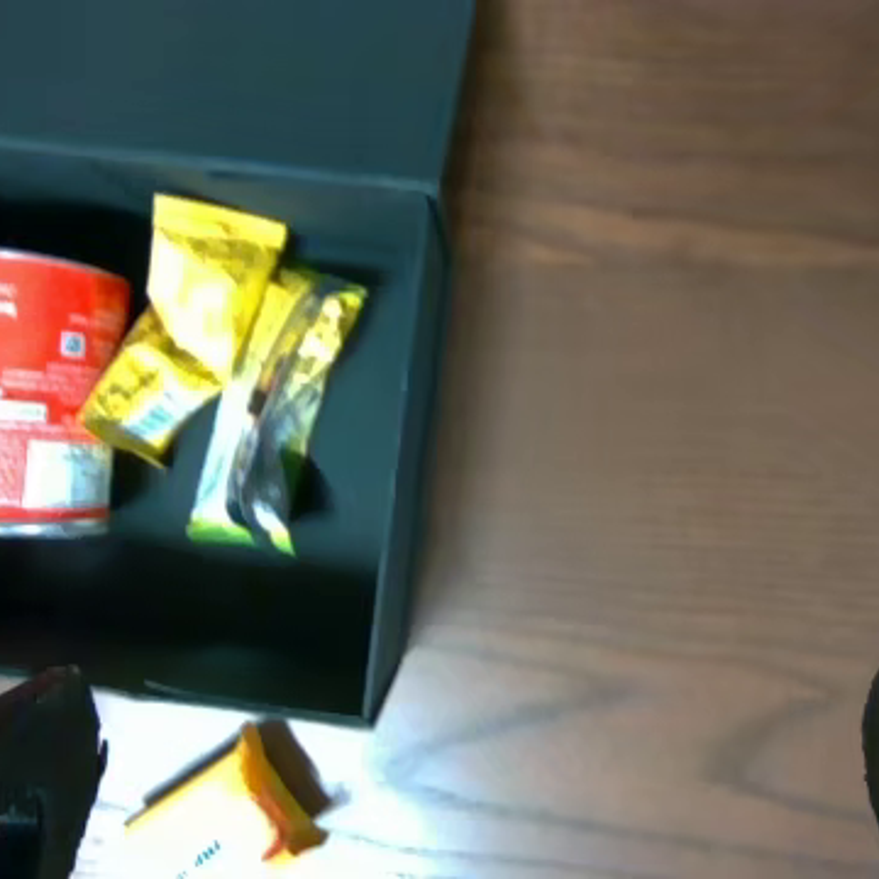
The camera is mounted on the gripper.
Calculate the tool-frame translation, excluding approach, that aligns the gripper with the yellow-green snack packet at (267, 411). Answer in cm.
left by 7.9, down by 4.7
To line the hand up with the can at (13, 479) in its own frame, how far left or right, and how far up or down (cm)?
left by 16.2, down by 5.9
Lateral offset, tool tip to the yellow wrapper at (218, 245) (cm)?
left by 9.7
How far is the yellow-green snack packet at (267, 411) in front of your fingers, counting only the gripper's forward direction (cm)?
21.0
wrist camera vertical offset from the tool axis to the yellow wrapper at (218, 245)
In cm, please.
up by 1.2
